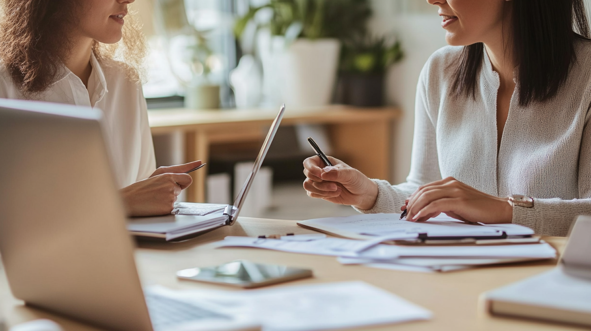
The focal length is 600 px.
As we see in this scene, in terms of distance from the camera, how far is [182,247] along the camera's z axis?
0.99m

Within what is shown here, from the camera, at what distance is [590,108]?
1294 mm

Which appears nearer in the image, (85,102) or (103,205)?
(103,205)

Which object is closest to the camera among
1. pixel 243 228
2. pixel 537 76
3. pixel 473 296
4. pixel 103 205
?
pixel 103 205

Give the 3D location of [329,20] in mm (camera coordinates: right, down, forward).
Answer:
(210, -891, 3648)

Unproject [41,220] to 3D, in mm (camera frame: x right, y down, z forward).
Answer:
(-290, 62, 680)

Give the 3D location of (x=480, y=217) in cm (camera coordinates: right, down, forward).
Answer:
(33, 9, 108)

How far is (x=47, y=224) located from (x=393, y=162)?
3.17 m

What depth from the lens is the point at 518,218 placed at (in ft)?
3.61

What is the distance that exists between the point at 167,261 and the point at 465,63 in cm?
97

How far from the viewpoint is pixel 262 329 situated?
0.62 meters

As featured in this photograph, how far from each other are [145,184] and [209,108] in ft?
7.50

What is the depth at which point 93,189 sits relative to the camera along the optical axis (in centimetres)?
60

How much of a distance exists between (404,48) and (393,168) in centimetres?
74

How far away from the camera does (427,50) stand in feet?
11.1

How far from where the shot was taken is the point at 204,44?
10.8 feet

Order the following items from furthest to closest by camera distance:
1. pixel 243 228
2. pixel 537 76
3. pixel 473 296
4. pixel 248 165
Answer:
1. pixel 248 165
2. pixel 537 76
3. pixel 243 228
4. pixel 473 296

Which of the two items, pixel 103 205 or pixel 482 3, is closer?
pixel 103 205

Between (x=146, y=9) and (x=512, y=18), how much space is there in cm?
192

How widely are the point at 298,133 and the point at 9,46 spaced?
8.29 ft

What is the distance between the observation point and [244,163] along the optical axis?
324 cm

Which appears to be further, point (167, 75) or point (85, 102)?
point (167, 75)

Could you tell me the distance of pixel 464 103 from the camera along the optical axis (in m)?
1.51
